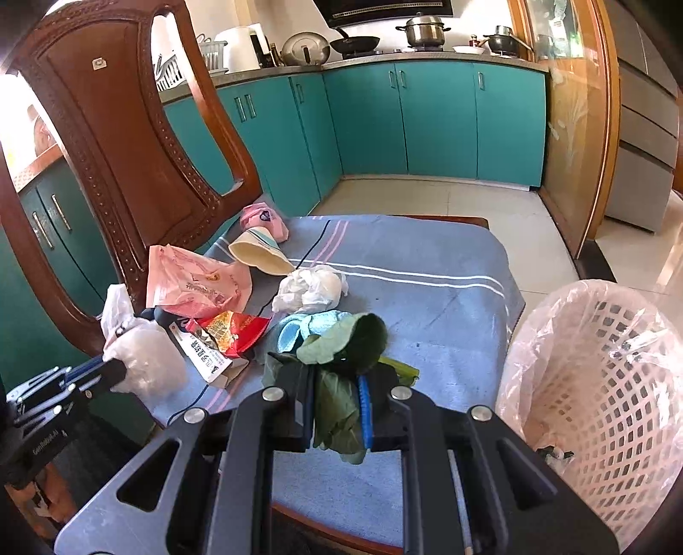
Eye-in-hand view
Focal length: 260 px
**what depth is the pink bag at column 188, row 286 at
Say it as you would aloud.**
two hundred seventy-eight millimetres

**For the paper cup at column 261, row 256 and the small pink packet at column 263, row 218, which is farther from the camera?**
the small pink packet

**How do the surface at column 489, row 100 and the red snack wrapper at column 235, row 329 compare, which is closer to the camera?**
the red snack wrapper at column 235, row 329

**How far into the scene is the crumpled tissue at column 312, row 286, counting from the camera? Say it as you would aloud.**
two hundred sixty-two millimetres

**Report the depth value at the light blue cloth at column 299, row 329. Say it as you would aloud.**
two hundred forty-five millimetres

